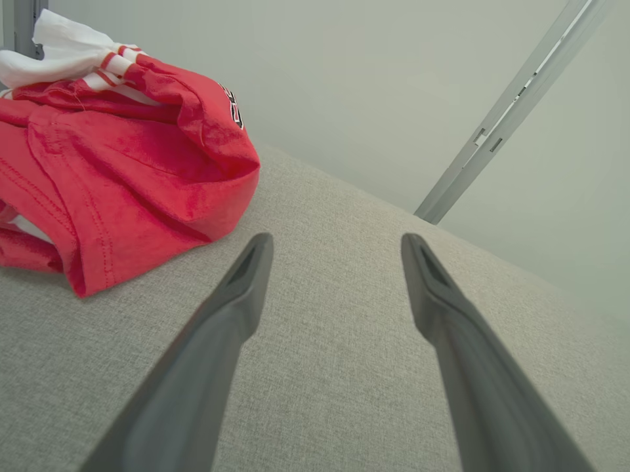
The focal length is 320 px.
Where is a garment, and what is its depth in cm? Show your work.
Pixel: (100, 164)
Opposite edges: (34, 30), (145, 272)
Apparent size = √((145 - 34)² + (272 - 30)²) = 266 px
Real size ≈ 18.6 cm
Depth = focal length × real size / apparent size = 320 × 18.6 / 266 = 22.4 cm
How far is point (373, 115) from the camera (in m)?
0.708
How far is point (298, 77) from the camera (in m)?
0.683
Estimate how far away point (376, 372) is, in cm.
24.0
